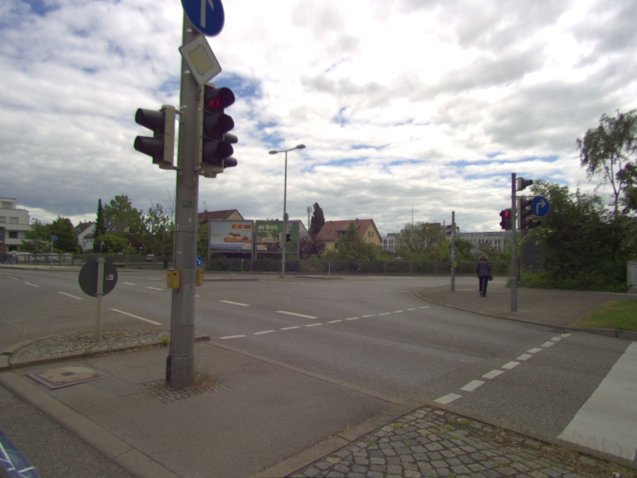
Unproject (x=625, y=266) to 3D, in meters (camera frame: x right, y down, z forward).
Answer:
(11.22, 0.97, 14.85)

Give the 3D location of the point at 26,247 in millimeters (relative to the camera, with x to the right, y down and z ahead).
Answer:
(-54196, 1495, 72397)

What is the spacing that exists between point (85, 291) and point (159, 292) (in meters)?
2.50

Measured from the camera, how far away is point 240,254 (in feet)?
120

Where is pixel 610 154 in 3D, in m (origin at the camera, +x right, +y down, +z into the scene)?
(11.21, -3.17, 15.58)

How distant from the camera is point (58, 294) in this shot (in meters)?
12.0

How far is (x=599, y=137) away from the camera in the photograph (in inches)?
636

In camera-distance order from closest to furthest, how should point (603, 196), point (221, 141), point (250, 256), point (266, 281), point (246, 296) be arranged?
point (221, 141)
point (246, 296)
point (603, 196)
point (266, 281)
point (250, 256)

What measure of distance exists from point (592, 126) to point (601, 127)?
38 cm

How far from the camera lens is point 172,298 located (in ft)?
38.3

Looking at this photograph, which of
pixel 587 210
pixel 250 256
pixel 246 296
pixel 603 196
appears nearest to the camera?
pixel 246 296

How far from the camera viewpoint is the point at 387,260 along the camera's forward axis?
118ft

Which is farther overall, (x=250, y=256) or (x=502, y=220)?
(x=250, y=256)

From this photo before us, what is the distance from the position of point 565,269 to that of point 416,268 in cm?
2050

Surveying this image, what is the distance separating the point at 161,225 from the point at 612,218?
32669 mm

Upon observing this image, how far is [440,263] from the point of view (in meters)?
37.1

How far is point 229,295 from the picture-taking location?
12900mm

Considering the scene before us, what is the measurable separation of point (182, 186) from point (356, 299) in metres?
9.24

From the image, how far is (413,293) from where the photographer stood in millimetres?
14885

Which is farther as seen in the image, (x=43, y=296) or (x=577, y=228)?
(x=577, y=228)

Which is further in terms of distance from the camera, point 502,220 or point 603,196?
point 603,196

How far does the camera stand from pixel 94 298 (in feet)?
36.4

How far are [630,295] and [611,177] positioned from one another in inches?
267
